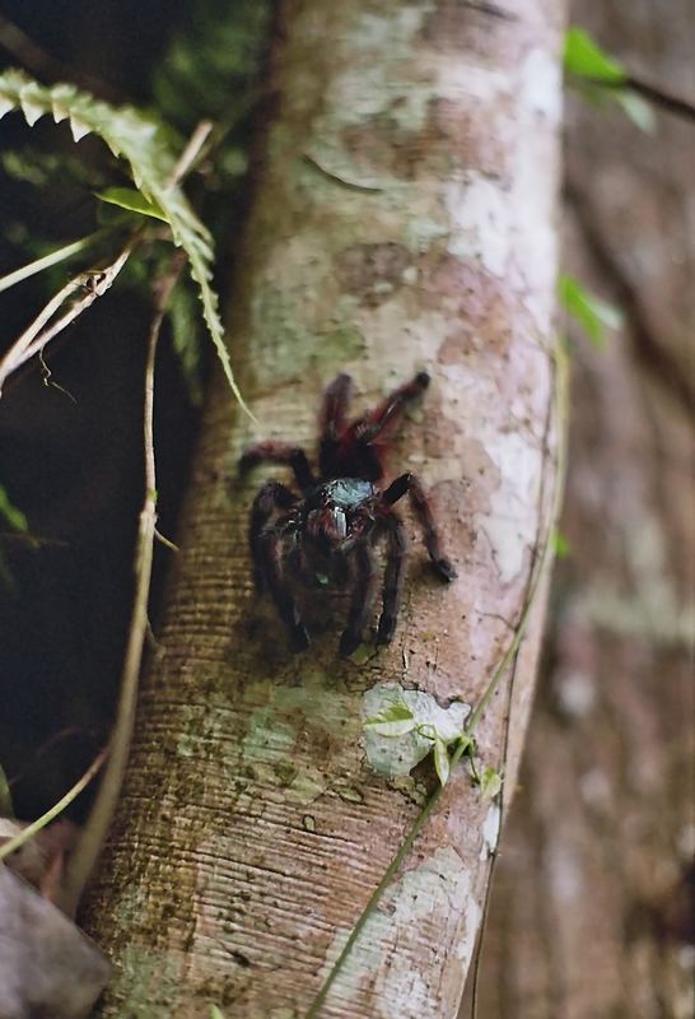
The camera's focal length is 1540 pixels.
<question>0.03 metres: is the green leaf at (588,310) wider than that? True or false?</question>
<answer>false</answer>
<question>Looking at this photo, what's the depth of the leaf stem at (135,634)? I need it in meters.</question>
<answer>0.452</answer>
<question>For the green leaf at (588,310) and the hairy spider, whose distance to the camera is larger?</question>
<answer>green leaf</answer>
